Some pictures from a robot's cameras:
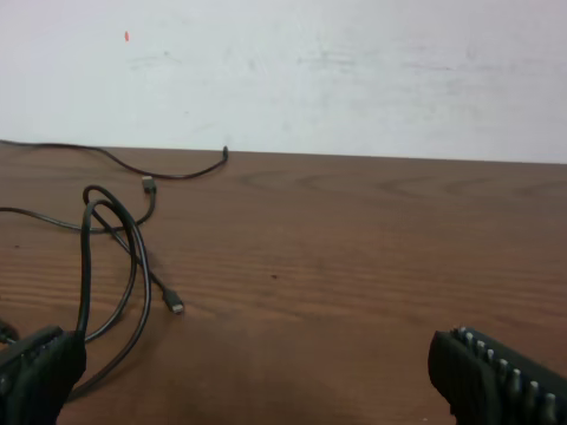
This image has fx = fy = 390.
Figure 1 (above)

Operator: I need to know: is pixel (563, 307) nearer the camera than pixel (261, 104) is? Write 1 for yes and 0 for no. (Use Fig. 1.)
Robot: 1
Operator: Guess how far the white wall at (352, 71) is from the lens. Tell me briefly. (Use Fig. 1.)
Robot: 56.3 cm.
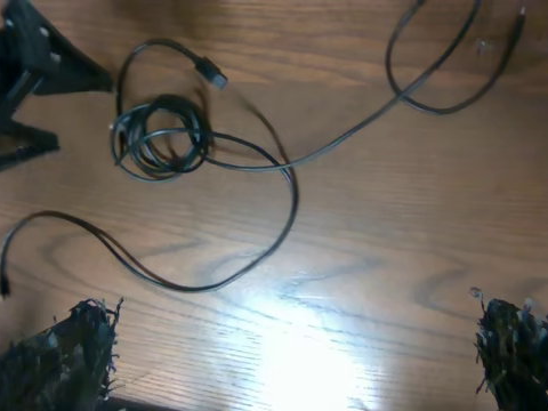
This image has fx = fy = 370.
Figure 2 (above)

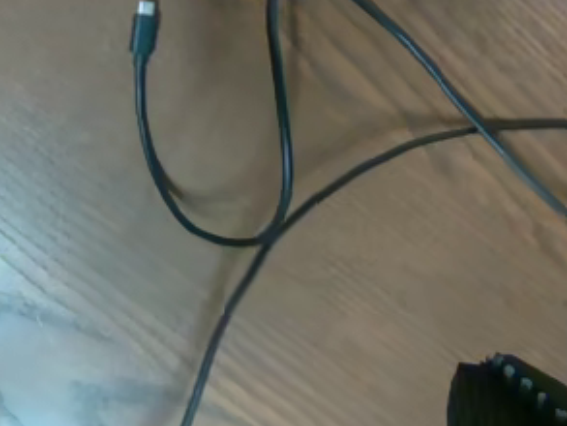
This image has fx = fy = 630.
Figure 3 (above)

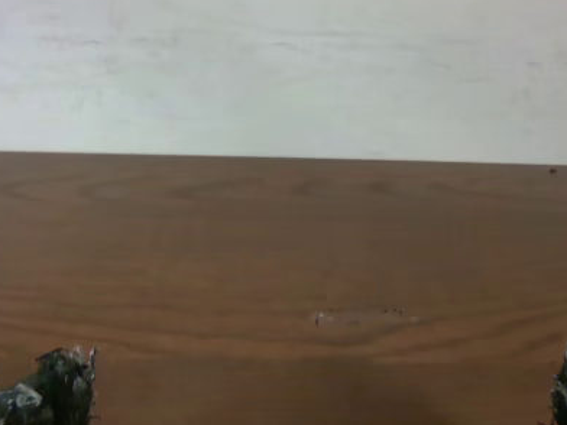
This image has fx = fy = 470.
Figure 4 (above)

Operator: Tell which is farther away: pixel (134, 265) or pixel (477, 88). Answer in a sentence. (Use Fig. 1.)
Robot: Pixel (477, 88) is further away.
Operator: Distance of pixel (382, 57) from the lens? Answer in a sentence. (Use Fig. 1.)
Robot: The depth is 55.4 cm.
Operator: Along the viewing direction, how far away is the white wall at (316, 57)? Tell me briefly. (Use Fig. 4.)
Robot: Roughly 55.9 cm from the viewpoint.
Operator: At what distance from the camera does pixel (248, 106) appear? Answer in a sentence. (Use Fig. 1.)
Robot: That's 58.3 cm.
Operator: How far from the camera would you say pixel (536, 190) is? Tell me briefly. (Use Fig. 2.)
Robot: Maybe 34.8 cm.
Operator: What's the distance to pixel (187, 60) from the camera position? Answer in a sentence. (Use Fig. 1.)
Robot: It's 54.7 cm away.
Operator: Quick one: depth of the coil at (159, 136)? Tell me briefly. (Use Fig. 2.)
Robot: 43.2 cm from the camera.
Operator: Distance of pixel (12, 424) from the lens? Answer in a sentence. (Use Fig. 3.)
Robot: The depth is 33.2 cm.
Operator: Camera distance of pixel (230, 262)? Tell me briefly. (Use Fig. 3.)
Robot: Somewhere near 35.4 cm.
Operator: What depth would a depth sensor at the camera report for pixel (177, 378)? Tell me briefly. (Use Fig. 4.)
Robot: Close to 30.8 cm.
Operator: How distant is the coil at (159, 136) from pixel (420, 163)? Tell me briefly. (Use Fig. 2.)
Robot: Estimated: 29.0 cm.
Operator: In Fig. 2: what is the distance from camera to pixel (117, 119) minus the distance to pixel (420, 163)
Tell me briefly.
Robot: Something like 6.7 cm.
